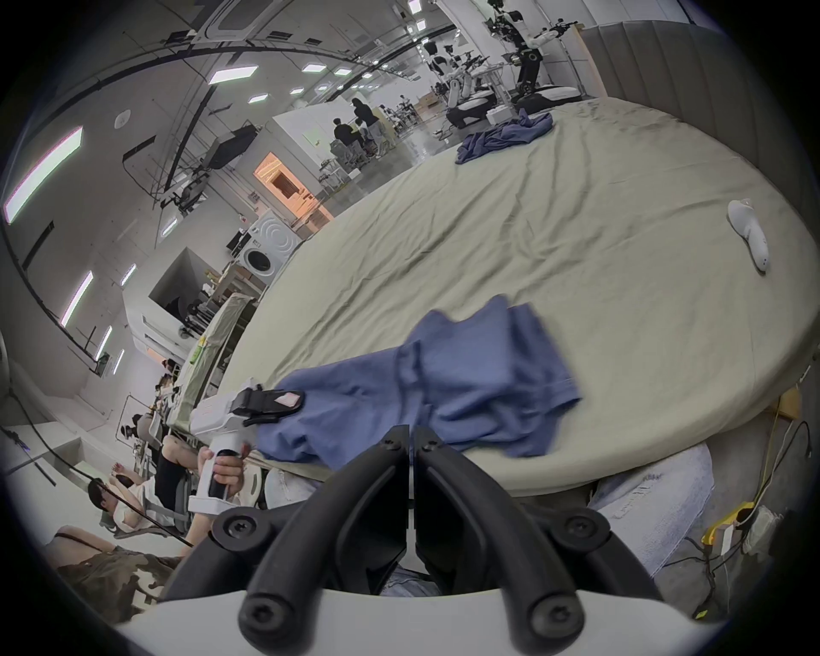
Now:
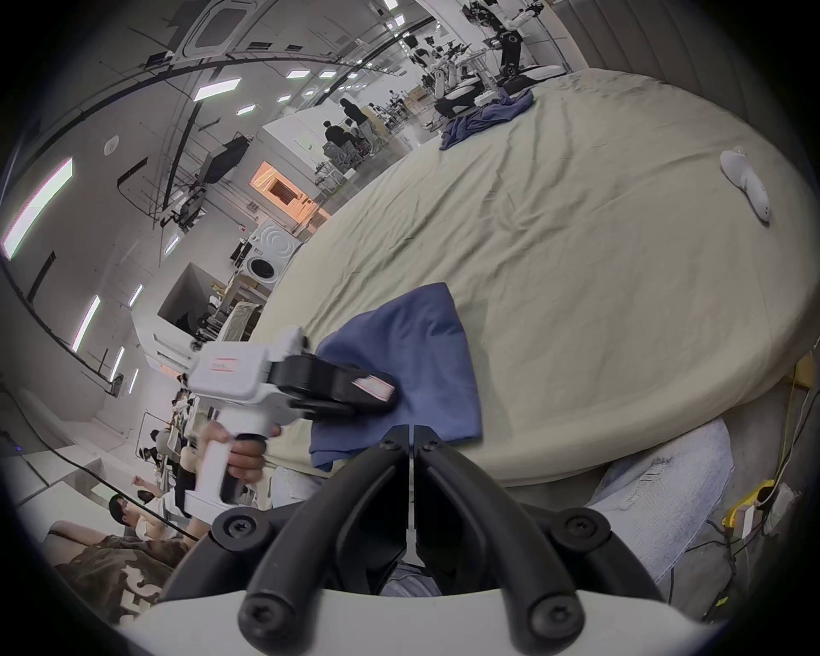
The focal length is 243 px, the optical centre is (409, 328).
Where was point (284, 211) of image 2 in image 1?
[284, 205]
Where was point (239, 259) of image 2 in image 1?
[236, 249]
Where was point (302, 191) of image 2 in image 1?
[304, 186]
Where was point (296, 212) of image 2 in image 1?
[296, 207]
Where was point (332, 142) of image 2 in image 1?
[339, 140]
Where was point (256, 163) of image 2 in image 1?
[262, 153]
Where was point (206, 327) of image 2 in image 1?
[196, 314]
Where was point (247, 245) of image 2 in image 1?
[246, 236]
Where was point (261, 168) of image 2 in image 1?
[266, 159]
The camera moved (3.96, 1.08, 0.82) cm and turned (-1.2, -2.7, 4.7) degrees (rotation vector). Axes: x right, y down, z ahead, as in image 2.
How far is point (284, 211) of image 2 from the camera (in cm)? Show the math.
Match in image 1: (284, 205)
Lens distortion: too large to triangulate
Depth: about 639.8 cm
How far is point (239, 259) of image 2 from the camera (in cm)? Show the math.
Match in image 1: (236, 249)
Lens distortion: too large to triangulate
Depth: about 260.5 cm
